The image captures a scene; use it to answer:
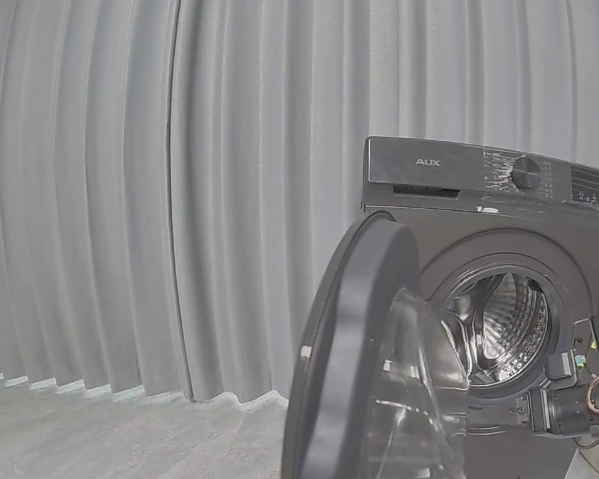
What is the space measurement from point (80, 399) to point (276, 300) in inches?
40.12

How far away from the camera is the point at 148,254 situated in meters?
1.21

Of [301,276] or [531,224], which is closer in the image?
[531,224]

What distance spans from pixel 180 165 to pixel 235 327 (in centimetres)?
59.5

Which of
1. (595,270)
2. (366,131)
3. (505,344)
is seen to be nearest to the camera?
(595,270)

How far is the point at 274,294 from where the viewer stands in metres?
1.17

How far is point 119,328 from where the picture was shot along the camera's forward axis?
1254mm

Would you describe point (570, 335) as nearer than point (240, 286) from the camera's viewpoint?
Yes

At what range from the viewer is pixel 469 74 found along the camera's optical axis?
1013mm

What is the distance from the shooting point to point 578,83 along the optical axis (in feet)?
3.35

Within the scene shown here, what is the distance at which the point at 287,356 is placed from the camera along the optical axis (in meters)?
1.16

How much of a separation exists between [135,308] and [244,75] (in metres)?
0.93

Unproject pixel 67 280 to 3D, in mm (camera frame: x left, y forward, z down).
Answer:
(969, 1249, 115)

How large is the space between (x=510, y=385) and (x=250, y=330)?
898mm

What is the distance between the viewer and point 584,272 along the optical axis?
1.721 ft

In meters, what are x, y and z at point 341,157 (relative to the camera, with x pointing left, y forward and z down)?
(-0.134, 1.105, -0.274)

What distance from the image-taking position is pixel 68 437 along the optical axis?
944 mm

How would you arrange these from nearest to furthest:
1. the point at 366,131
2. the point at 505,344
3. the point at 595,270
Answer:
the point at 595,270
the point at 505,344
the point at 366,131

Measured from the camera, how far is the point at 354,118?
1093 mm

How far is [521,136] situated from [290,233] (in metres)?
0.87

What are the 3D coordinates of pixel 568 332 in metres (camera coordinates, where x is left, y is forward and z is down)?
(-0.571, 0.538, 0.165)

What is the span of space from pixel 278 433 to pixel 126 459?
515 millimetres
